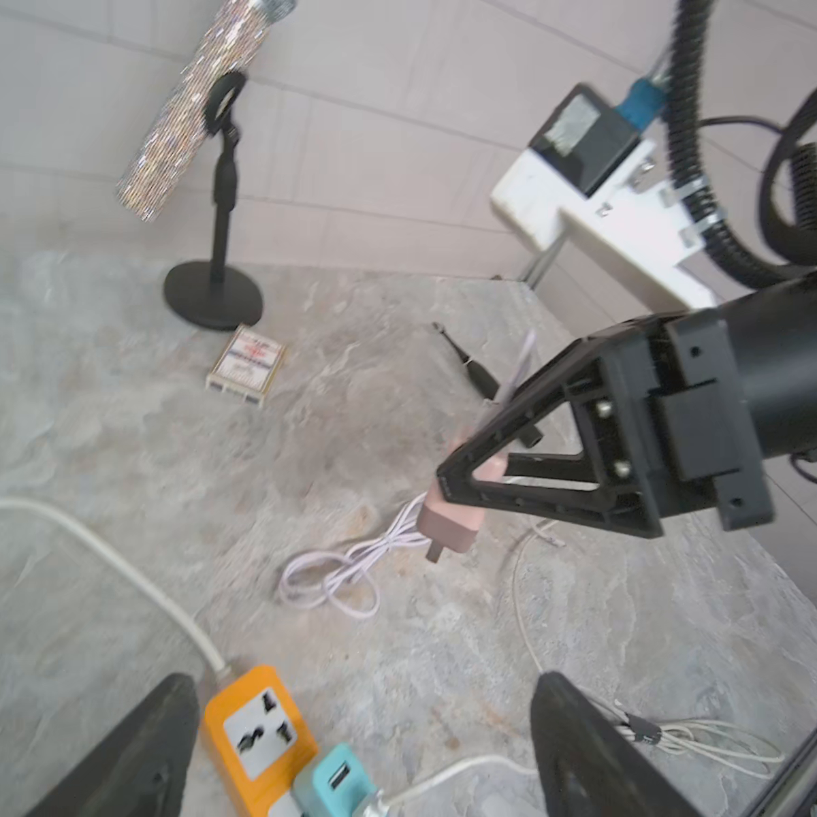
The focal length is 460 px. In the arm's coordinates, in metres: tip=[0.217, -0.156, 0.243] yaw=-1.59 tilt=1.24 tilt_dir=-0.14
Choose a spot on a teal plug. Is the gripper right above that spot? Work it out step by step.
Teal plug: at (331, 777)
Where the gripper would land: (226, 812)
Gap right in the picture ~ 0.046 m
Gap up in the picture ~ 0.010 m
Picture right, in the arm's axes = (cos(yaw), sin(yaw)) = (cos(-1.59), sin(-1.59)) = (-0.019, -1.000)
Picture up, in the arm's axes = (-sin(yaw), cos(yaw)) = (1.000, -0.019)
Move = gap right * picture right + gap up * picture up = 0.046 * (-0.019, -1.000) + 0.010 * (1.000, -0.019) = (0.009, -0.046) m
Target = tip + move = (0.217, -0.156) + (0.009, -0.046) = (0.226, -0.202) m
Length of the move = sqrt(0.009**2 + (-0.046)**2) = 0.047 m
Lined up (within 0.02 m)? 0.047 >= 0.02, so no
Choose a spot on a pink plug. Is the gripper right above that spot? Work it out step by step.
Pink plug: at (454, 508)
Where the gripper would land: (226, 812)
Gap right in the picture ~ 0.058 m
Gap up in the picture ~ 0.084 m
Picture right, in the arm's axes = (cos(yaw), sin(yaw)) = (cos(-1.59), sin(-1.59)) = (-0.019, -1.000)
Picture up, in the arm's axes = (-sin(yaw), cos(yaw)) = (1.000, -0.019)
Move = gap right * picture right + gap up * picture up = 0.058 * (-0.019, -1.000) + 0.084 * (1.000, -0.019) = (0.083, -0.060) m
Target = tip + move = (0.217, -0.156) + (0.083, -0.060) = (0.300, -0.216) m
Length of the move = sqrt(0.083**2 + (-0.060)**2) = 0.102 m
Lined up (within 0.02 m)? 0.102 >= 0.02, so no
